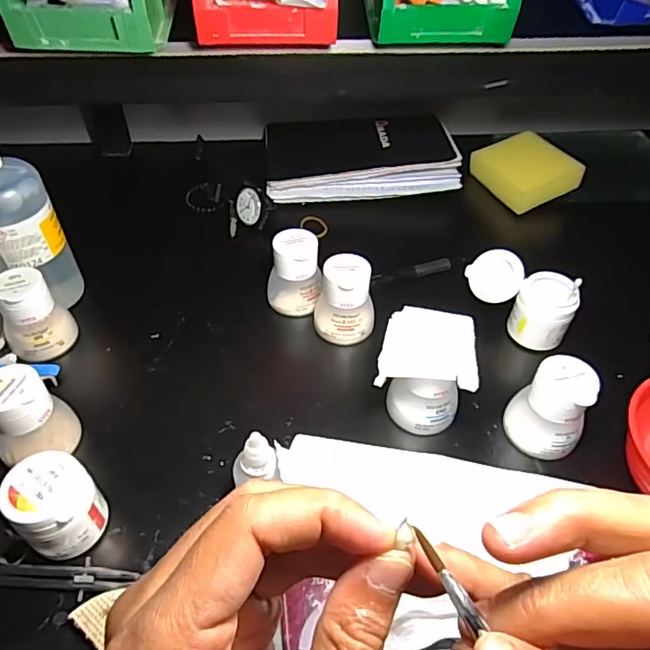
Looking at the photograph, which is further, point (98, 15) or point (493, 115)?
point (493, 115)

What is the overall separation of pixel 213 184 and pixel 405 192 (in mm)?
209

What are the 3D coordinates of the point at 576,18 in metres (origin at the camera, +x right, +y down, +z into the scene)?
(0.208, -0.253, 0.426)

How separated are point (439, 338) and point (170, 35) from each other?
1.019 feet

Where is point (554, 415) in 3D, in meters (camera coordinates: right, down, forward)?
(0.148, 0.058, 0.333)

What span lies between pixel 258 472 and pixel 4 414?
15.6cm

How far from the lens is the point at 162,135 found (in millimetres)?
647

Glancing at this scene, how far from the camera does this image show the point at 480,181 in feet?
1.90

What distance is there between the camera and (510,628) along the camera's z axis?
13.7 centimetres

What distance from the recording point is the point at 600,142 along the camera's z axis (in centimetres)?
67.8

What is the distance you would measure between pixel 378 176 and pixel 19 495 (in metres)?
0.44

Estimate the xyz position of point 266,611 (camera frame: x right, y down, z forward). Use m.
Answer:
(-0.020, 0.098, 0.177)

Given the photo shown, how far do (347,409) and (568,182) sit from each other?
363mm

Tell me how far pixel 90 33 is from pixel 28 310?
0.20 meters

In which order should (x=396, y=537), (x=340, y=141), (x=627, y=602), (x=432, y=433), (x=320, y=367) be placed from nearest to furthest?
1. (x=627, y=602)
2. (x=396, y=537)
3. (x=432, y=433)
4. (x=320, y=367)
5. (x=340, y=141)

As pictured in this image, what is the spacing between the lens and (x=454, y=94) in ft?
2.12

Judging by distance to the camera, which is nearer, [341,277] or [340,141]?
[341,277]

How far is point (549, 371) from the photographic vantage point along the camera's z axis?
13.01 inches

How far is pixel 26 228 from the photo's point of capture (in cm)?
38.3

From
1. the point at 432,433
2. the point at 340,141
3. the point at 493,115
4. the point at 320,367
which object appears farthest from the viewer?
the point at 493,115

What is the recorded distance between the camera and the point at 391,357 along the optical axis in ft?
1.11

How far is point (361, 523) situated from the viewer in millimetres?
147
